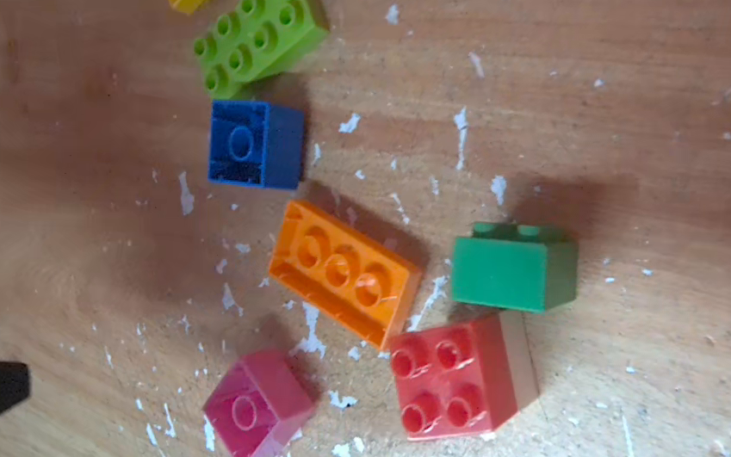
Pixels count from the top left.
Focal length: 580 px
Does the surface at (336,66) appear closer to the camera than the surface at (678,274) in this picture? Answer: Nope
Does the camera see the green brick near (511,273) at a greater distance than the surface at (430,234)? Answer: Nope
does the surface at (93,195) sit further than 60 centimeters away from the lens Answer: Nope
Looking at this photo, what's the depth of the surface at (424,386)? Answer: 18.2 centimeters
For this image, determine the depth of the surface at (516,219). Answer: 20.3 centimeters
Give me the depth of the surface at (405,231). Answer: 23.2 centimeters
